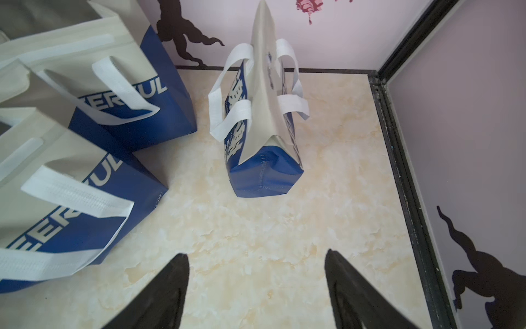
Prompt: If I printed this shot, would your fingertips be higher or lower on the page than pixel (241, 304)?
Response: In the shot, the fingertips appear higher than pixel (241, 304).

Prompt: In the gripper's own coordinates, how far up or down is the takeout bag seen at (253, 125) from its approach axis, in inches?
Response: Go 1 in up.

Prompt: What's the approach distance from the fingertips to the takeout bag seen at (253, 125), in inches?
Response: About 6 in along the axis.

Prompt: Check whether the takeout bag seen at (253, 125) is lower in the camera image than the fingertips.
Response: No.

